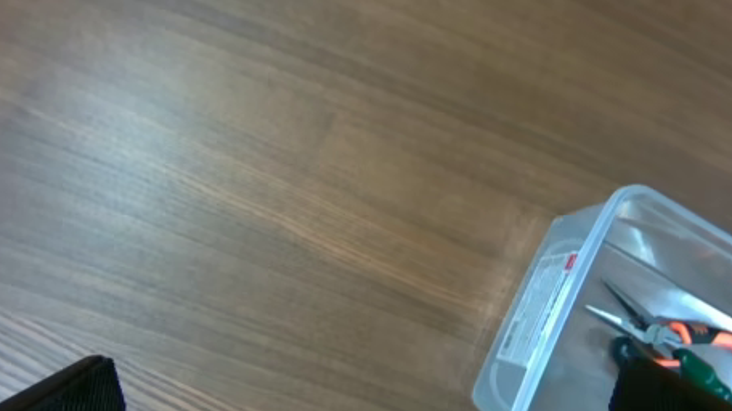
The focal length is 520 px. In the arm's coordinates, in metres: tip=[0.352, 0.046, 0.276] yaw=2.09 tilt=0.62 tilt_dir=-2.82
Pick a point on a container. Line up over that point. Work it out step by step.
Container: pixel (636, 243)
Where the gripper would land: (312, 304)
Offset right in the picture ≈ 0.262 m
Offset up in the picture ≈ 0.049 m
Picture right, in the arm's axes = (cos(yaw), sin(yaw)) = (cos(2.09), sin(2.09)) = (-0.496, 0.868)
Picture up, in the arm's axes = (-sin(yaw), cos(yaw)) = (-0.868, -0.496)
Move = offset right × picture right + offset up × picture up = 0.262 × (-0.496, 0.868) + 0.049 × (-0.868, -0.496) = (-0.172, 0.203) m
Goal = tip + move = (0.352, 0.046) + (-0.172, 0.203) = (0.180, 0.249) m
Length of the move = √((-0.172)² + 0.203²) = 0.266 m
Already lined up (within 0.02 m)? 0.266 ≥ 0.02, so no
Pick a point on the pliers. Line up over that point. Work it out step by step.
Pliers: pixel (665, 334)
Where the gripper would land: (312, 304)
Offset right in the picture ≈ 0.280 m
Offset up in the picture ≈ -0.023 m
Picture right, in the arm's axes = (cos(yaw), sin(yaw)) = (cos(2.09), sin(2.09)) = (-0.496, 0.868)
Picture up, in the arm's axes = (-sin(yaw), cos(yaw)) = (-0.868, -0.496)
Move = offset right × picture right + offset up × picture up = 0.280 × (-0.496, 0.868) + (-0.023) × (-0.868, -0.496) = (-0.119, 0.254) m
Goal = tip + move = (0.352, 0.046) + (-0.119, 0.254) = (0.233, 0.300) m
Length of the move = √((-0.119)² + 0.254²) = 0.280 m
Already lined up (within 0.02 m)? 0.280 ≥ 0.02, so no
